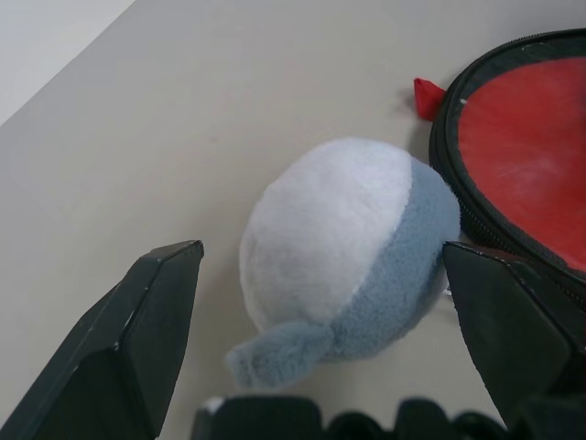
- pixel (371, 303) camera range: 94 mm
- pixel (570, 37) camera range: 195 mm
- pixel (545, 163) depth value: 163 mm
